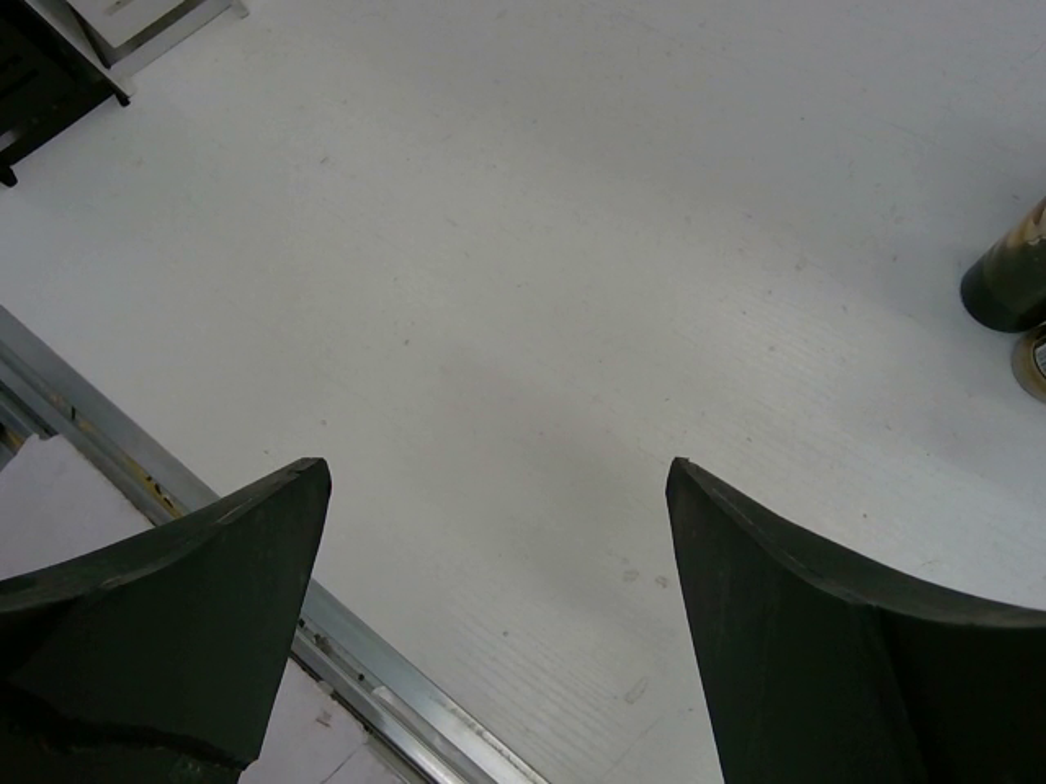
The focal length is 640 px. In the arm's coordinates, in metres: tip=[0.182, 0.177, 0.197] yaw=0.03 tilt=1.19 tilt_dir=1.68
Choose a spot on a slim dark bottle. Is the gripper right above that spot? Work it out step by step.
Slim dark bottle: pixel (1004, 286)
Going straight down, the gripper lands at: (580, 540)
Error right in the image ≈ 0.200 m
Error up in the image ≈ 0.109 m
Image right, in the arm's axes = (cos(yaw), sin(yaw)) = (cos(0.03), sin(0.03)) = (1.000, 0.030)
Image up, in the arm's axes = (-sin(yaw), cos(yaw)) = (-0.030, 1.000)
Move = error right × image right + error up × image up = 0.200 × (1.000, 0.030) + 0.109 × (-0.030, 1.000) = (0.197, 0.115) m
Target = tip + move = (0.182, 0.177) + (0.197, 0.115) = (0.379, 0.292) m
Distance to move = √(0.197² + 0.115²) = 0.228 m
Lined up (within 0.02 m)? 0.228 ≥ 0.02, so no
